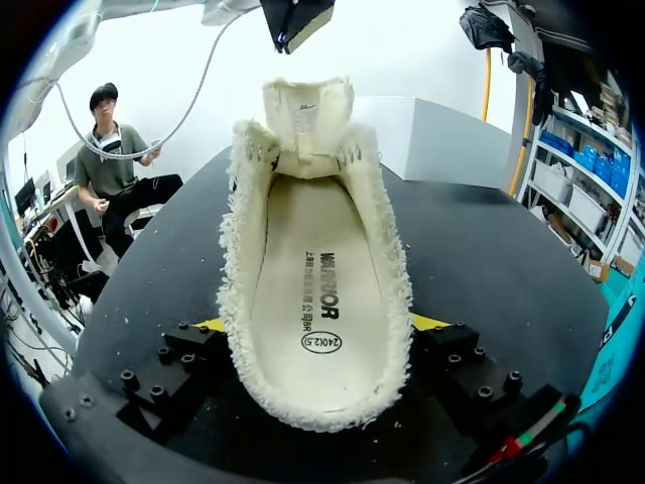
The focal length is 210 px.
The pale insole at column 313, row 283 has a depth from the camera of 5 in.
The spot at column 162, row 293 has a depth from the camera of 5 in.
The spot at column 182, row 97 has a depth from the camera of 37 in.
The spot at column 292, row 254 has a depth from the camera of 5 in.
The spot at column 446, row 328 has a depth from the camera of 3 in.
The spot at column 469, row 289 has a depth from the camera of 5 in.
